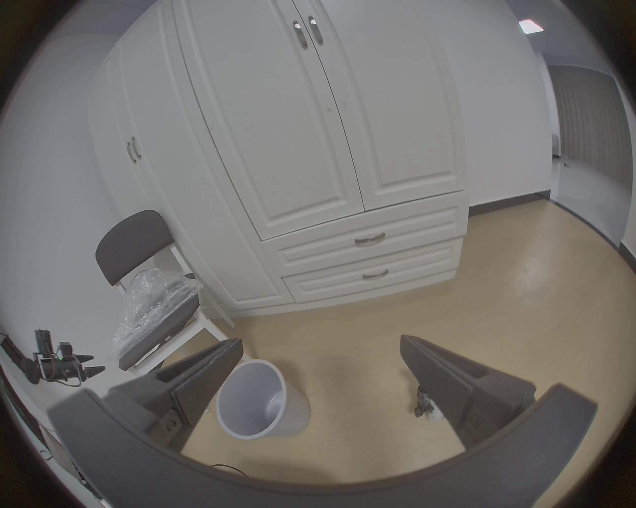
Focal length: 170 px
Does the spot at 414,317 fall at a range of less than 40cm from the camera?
no
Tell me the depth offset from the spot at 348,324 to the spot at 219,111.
-33.8cm
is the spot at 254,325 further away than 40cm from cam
yes
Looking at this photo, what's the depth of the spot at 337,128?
42.4cm
